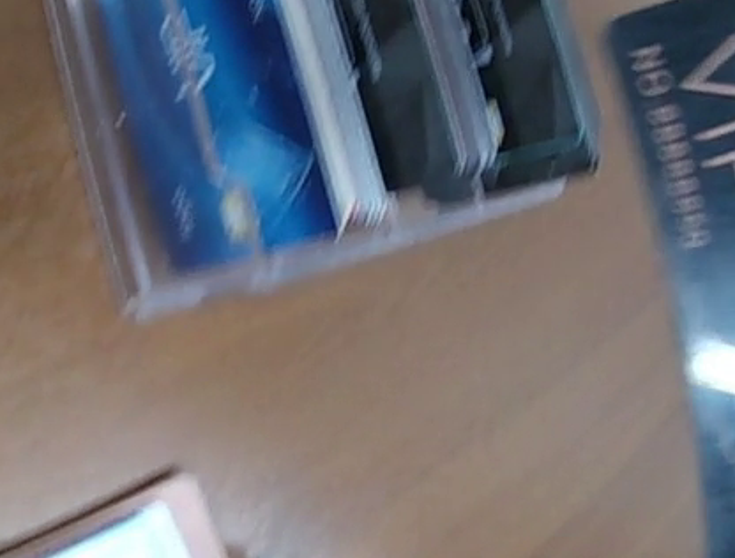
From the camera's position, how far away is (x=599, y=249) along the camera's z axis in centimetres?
32.8

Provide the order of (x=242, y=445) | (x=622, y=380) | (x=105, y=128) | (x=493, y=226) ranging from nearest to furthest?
(x=105, y=128)
(x=242, y=445)
(x=493, y=226)
(x=622, y=380)

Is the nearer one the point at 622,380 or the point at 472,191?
the point at 472,191

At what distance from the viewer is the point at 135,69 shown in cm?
18.1

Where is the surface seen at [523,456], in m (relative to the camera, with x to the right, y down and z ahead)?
(0.063, 0.070, 0.287)

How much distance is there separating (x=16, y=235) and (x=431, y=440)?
0.505ft

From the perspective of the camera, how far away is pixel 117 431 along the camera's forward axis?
18.6 cm

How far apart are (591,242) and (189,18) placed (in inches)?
8.44

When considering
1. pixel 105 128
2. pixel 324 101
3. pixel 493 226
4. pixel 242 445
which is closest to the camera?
pixel 324 101

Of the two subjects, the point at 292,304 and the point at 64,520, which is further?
the point at 292,304

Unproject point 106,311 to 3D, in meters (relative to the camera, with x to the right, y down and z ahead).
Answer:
(-0.068, 0.009, 0.187)

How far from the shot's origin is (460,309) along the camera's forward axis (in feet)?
0.88

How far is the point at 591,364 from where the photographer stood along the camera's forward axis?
31.9 cm

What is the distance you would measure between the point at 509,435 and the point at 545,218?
89 millimetres

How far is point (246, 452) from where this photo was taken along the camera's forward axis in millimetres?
211

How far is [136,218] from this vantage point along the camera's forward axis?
0.623ft

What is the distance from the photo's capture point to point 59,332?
0.18 m

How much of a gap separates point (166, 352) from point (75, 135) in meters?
0.06

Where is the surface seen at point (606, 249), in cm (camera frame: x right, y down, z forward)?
(11.1, -1.3, 33.1)

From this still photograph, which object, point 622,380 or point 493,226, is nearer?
point 493,226

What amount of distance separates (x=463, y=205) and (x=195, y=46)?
0.258ft

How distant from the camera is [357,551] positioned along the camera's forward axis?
233 millimetres

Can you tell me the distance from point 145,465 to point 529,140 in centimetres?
13.6
